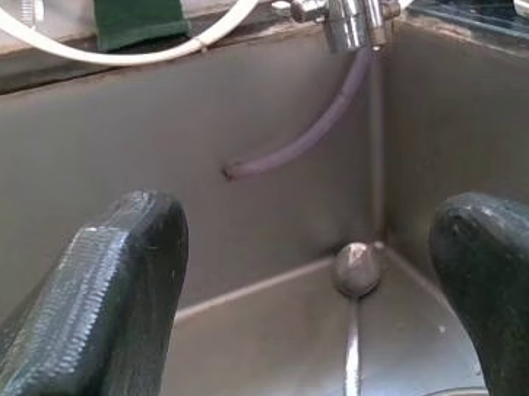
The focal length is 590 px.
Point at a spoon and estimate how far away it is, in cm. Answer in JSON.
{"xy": [357, 272], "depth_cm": 49.0}
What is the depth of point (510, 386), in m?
0.080
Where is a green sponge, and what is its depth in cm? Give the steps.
Pixel: (133, 12)
Edge pixels: (96, 16), (180, 6)
Apparent span = √((180 − 96)² + (16 − 6)²) = 85 px
Physical span ≈ 5.9 cm
Distance from the camera = focal length × physical span ÷ apparent span = 590 × 5.9 ÷ 85 = 41.0 cm
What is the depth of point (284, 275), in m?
0.508
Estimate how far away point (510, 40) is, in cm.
33.7
